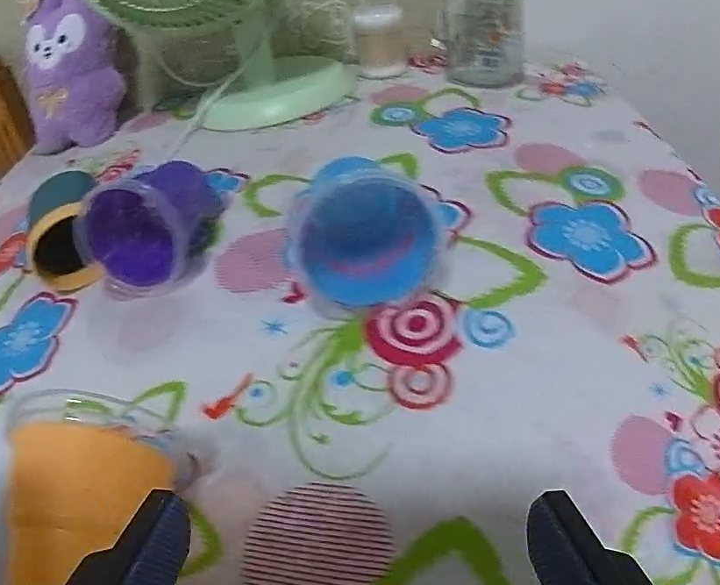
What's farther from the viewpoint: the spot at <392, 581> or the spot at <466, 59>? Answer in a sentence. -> The spot at <466, 59> lies farther out.
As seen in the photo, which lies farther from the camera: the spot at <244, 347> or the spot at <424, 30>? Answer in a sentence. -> The farther one is the spot at <424, 30>.
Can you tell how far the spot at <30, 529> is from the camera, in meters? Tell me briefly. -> Estimated at 0.148 metres.
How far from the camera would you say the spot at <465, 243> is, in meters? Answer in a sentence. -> I'd estimate 0.316 metres.
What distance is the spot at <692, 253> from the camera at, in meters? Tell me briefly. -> About 0.288 metres.
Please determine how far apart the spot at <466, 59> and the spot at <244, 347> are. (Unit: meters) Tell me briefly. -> Looks like 0.383 metres.
